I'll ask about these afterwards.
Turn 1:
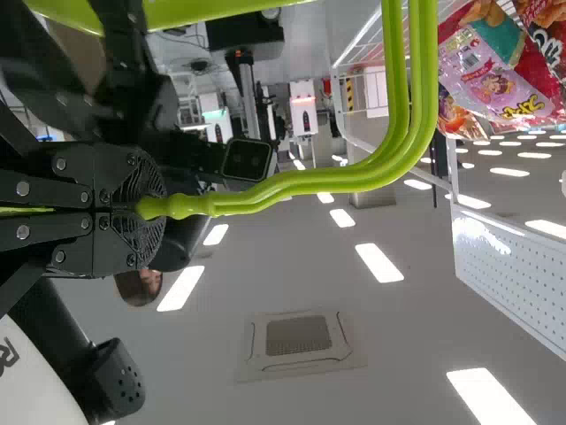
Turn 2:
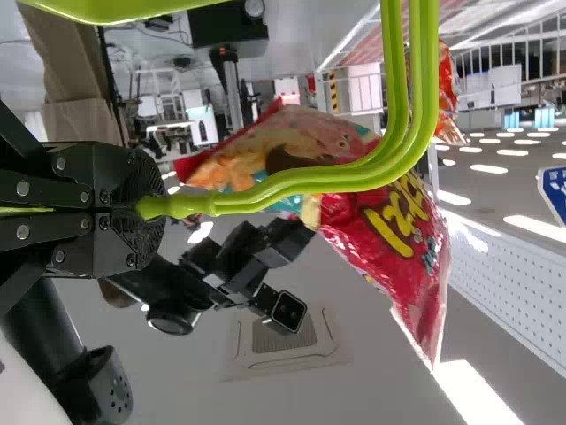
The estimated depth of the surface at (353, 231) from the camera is 9.4 in.
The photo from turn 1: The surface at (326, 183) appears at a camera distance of 6.8 in.
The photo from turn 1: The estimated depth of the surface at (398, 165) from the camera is 6.4 in.
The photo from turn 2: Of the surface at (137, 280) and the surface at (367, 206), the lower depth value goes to the surface at (367, 206).
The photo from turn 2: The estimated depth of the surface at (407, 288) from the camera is 9.3 in.
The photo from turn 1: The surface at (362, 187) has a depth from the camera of 6.6 in.
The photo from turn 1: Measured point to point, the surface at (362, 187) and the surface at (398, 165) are 0.8 in apart.
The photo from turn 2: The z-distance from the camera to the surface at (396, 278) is 9.3 in.
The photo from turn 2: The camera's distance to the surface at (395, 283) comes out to 9.3 in.
